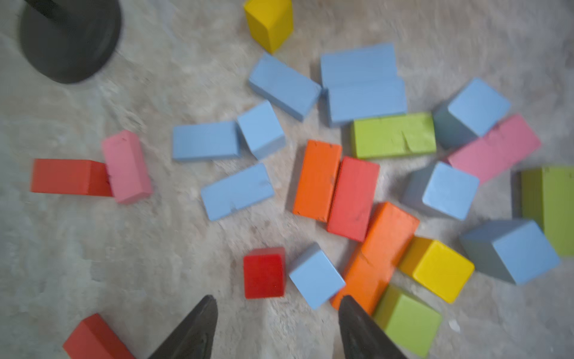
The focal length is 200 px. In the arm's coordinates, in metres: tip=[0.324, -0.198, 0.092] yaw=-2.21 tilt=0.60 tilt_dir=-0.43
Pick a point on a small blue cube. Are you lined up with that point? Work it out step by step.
Small blue cube: pixel (315, 275)
Spot straight below the gripper: (289, 269)
Error right in the picture ≈ 0.018 m
Error up in the picture ≈ -0.003 m
Picture right, in the arm's axes = (cos(yaw), sin(yaw)) = (cos(-2.21), sin(-2.21)) = (-0.597, -0.803)
Picture up, in the arm's axes = (-sin(yaw), cos(yaw)) = (0.803, -0.597)
Move = error right × picture right + error up × picture up = 0.018 × (-0.597, -0.803) + (-0.003) × (0.803, -0.597) = (-0.013, -0.013) m
Goal = tip + move = (0.324, -0.198) + (-0.013, -0.013) = (0.311, -0.211) m
Distance to move = √((-0.013)² + (-0.013)²) = 0.018 m
Lined up (within 0.02 m)? 0.018 < 0.02, so yes
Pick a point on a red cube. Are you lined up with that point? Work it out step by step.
Red cube: pixel (264, 273)
Spot straight below the gripper: (289, 269)
Error right in the picture ≈ -0.019 m
Error up in the picture ≈ -0.003 m
Picture right, in the arm's axes = (cos(yaw), sin(yaw)) = (cos(-2.21), sin(-2.21)) = (-0.597, -0.803)
Picture up, in the arm's axes = (-sin(yaw), cos(yaw)) = (0.803, -0.597)
Move = error right × picture right + error up × picture up = -0.019 × (-0.597, -0.803) + (-0.003) × (0.803, -0.597) = (0.009, 0.017) m
Goal = tip + move = (0.324, -0.198) + (0.009, 0.017) = (0.333, -0.181) m
Distance to move = √(0.009² + 0.017²) = 0.019 m
Lined up (within 0.02 m)? 0.019 < 0.02, so yes
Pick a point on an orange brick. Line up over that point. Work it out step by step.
Orange brick: pixel (377, 258)
Spot straight below the gripper: (289, 269)
Error right in the picture ≈ 0.065 m
Error up in the picture ≈ 0.006 m
Picture right, in the arm's axes = (cos(yaw), sin(yaw)) = (cos(-2.21), sin(-2.21)) = (-0.597, -0.803)
Picture up, in the arm's axes = (-sin(yaw), cos(yaw)) = (0.803, -0.597)
Move = error right × picture right + error up × picture up = 0.065 × (-0.597, -0.803) + 0.006 × (0.803, -0.597) = (-0.034, -0.056) m
Goal = tip + move = (0.324, -0.198) + (-0.034, -0.056) = (0.290, -0.254) m
Distance to move = √((-0.034)² + (-0.056)²) = 0.066 m
Already lined up (within 0.02 m)? 0.066 ≥ 0.02, so no
